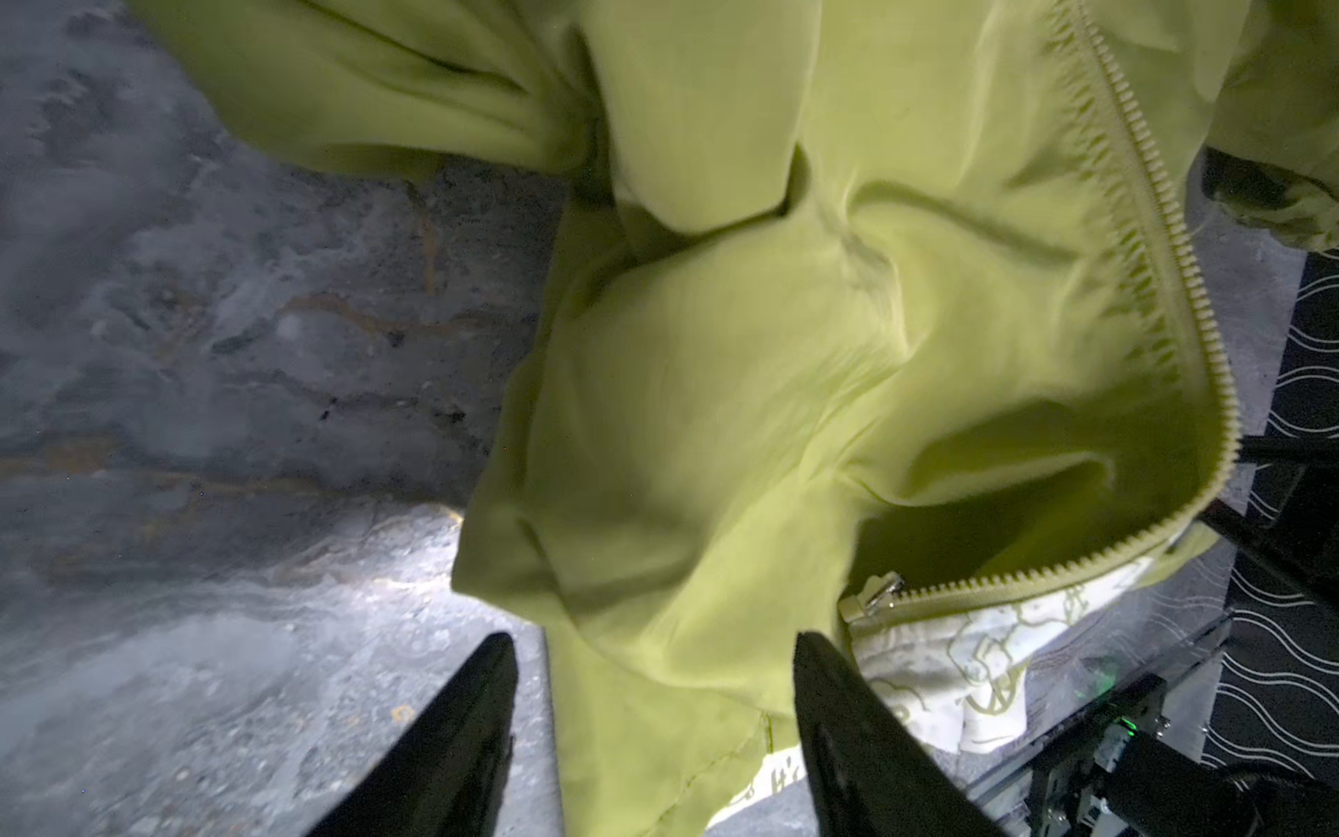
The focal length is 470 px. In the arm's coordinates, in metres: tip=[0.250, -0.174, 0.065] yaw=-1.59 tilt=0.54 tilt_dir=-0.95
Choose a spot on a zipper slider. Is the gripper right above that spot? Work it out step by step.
Zipper slider: at (872, 590)
Where the gripper would land: (573, 543)
Error right in the image ≈ 0.106 m
Error up in the image ≈ -0.029 m
Image right, in the arm's axes = (cos(yaw), sin(yaw)) = (cos(-1.59), sin(-1.59)) = (-0.019, -1.000)
Image up, in the arm's axes = (-sin(yaw), cos(yaw)) = (1.000, -0.019)
Move = error right * image right + error up * image up = 0.106 * (-0.019, -1.000) + (-0.029) * (1.000, -0.019) = (-0.031, -0.105) m
Target = tip + move = (0.250, -0.174) + (-0.031, -0.105) = (0.219, -0.279) m
Distance to move = sqrt((-0.031)^2 + (-0.105)^2) = 0.109 m
Lined up (within 0.02 m)? 0.109 >= 0.02, so no
